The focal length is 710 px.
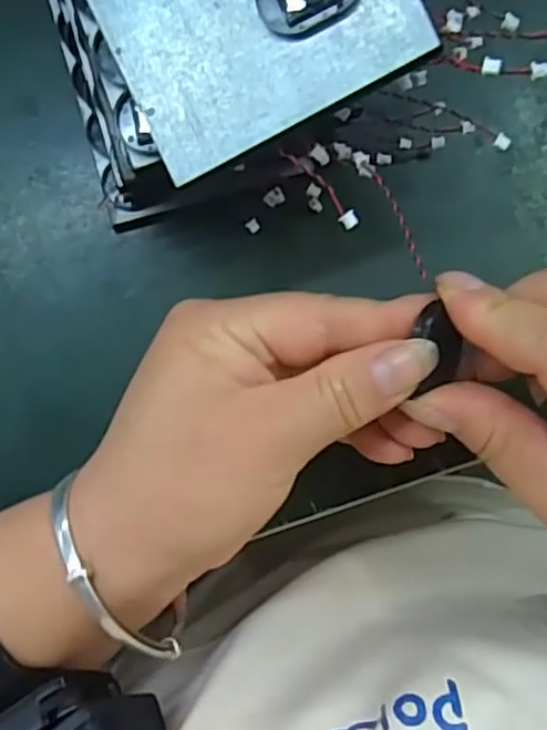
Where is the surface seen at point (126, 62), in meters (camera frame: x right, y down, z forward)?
(-0.041, -0.083, 0.200)

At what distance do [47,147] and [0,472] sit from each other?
0.128 m

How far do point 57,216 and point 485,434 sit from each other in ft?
0.584

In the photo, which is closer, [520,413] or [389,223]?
[520,413]

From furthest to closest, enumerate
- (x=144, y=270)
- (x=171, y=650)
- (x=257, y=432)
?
(x=144, y=270)
(x=171, y=650)
(x=257, y=432)

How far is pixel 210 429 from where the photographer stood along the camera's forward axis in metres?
0.193

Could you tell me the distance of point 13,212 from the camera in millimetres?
275

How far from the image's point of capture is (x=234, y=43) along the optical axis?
196 mm

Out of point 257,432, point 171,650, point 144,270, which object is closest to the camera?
point 257,432

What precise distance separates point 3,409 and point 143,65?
0.146 m

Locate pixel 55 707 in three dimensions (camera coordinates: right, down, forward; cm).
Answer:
(-6.6, 10.4, 21.1)

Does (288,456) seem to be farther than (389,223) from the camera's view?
No

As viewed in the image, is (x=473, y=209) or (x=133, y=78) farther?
(x=473, y=209)

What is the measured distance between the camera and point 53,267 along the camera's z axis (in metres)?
0.275

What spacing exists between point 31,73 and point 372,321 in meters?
0.173

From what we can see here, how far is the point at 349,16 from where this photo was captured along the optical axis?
0.192m

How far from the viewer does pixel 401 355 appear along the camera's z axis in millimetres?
200

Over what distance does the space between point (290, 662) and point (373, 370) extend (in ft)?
0.358

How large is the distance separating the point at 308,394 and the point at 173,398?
37 mm

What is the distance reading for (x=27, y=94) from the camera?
278mm

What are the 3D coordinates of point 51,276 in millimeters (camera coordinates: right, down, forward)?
(-86, -34, 276)

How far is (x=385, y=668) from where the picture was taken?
23.3cm

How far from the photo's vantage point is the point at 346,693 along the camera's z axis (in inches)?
8.95
